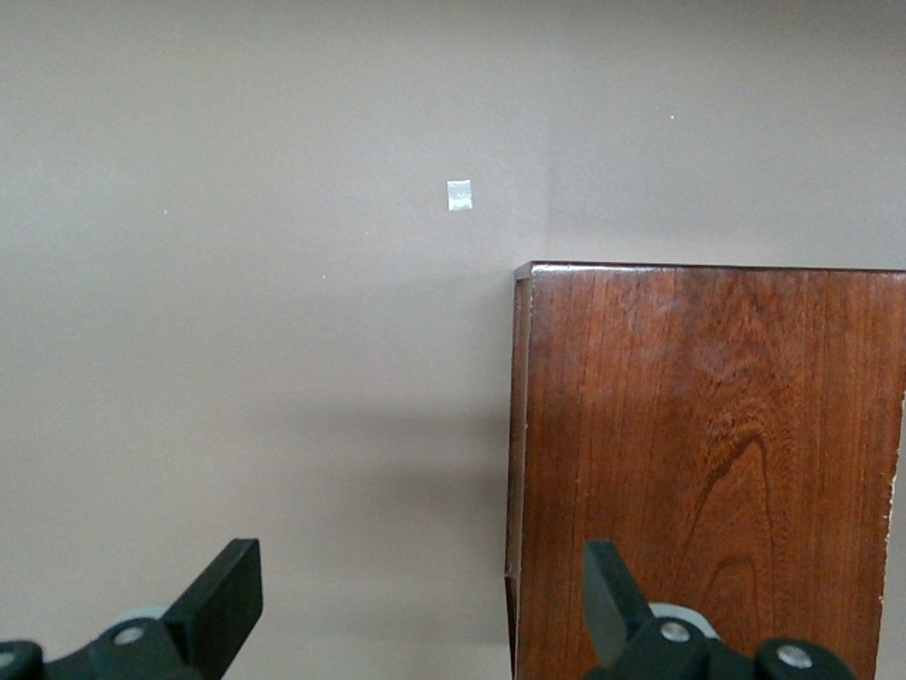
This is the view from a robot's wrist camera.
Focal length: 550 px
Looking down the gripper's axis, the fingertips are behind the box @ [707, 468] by 21.0 centimeters.
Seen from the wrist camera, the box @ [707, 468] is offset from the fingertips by 18.2 centimeters to the right.
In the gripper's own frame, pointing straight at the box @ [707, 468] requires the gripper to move down.
